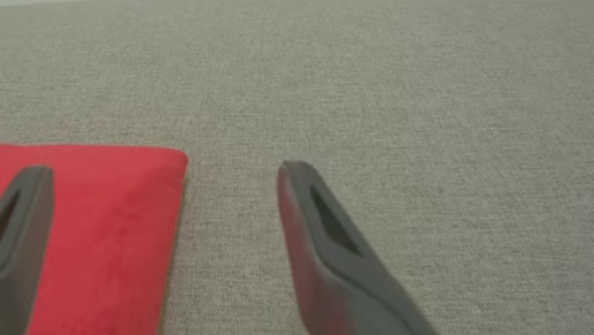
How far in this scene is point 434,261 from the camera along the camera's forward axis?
0.209m

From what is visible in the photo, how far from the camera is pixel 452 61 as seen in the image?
1.044 feet

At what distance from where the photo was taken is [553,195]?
23.8 cm

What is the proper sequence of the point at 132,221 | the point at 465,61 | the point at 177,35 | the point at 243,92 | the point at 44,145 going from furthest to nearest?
the point at 177,35 → the point at 465,61 → the point at 243,92 → the point at 44,145 → the point at 132,221

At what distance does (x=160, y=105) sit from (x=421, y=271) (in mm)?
150

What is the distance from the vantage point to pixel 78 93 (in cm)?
28.9

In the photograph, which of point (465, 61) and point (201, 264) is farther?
point (465, 61)

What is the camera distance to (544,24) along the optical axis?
1.185ft

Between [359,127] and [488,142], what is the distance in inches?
2.15

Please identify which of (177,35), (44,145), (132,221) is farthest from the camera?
(177,35)

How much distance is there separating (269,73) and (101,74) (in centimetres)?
9.5

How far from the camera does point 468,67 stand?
31.4 cm

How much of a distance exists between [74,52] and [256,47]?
11.4 cm

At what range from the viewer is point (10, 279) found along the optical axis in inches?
3.14

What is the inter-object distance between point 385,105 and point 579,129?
0.082 meters

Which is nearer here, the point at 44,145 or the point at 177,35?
the point at 44,145

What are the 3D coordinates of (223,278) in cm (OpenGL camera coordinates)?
(-2.6, -3.9, -20.0)

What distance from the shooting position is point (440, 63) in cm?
31.6

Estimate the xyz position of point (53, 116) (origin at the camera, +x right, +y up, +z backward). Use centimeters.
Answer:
(-12.3, 2.6, -27.0)

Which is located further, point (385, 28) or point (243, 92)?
point (385, 28)

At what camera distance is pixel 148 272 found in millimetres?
186

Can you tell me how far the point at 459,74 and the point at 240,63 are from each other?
0.372 ft

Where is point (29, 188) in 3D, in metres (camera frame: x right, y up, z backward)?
(-0.048, -0.004, -0.095)
